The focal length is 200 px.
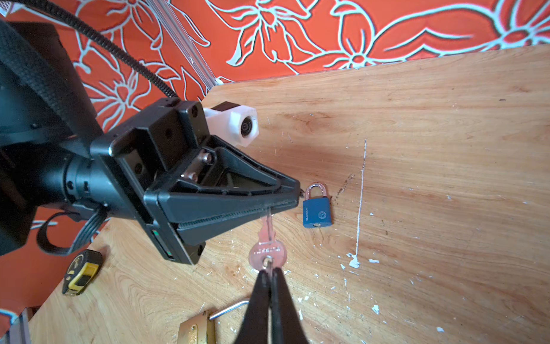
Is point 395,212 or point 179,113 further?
point 395,212

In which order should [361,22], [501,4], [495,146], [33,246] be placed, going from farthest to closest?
[33,246], [361,22], [501,4], [495,146]

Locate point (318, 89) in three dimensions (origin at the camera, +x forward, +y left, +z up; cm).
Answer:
(43.9, -9.6, 17.1)

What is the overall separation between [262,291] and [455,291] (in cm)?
21.5

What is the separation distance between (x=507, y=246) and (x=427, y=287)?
0.266 ft

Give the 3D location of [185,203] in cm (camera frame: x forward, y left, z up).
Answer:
(11.0, 4.9, -1.6)

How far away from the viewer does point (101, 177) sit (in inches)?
4.77

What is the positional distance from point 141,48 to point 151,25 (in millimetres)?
74

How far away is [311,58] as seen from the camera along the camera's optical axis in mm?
487

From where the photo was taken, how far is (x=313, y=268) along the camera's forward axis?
253 millimetres

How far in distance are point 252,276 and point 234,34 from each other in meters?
0.556

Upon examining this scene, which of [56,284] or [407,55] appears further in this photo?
[56,284]

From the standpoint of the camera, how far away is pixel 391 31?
376 millimetres

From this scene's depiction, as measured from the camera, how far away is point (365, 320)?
207mm

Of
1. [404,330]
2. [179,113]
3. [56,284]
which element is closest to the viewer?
[179,113]

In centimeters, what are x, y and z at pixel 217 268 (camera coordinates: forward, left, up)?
(30.5, 8.8, -13.6)

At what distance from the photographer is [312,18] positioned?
1.373 ft

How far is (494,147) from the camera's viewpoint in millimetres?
243

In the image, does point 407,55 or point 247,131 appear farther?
point 407,55

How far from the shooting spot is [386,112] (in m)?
0.333

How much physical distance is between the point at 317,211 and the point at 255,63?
1.569 feet

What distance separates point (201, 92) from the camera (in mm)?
716

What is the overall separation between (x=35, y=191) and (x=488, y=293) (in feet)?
1.186
